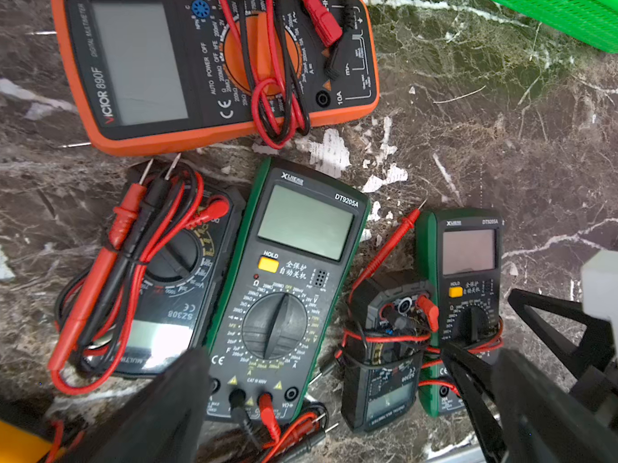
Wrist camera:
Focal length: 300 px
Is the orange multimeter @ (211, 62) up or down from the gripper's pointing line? up
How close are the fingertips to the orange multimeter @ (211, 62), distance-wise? 156 mm
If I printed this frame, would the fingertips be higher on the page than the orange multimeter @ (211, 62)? no
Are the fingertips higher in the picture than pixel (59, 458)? yes
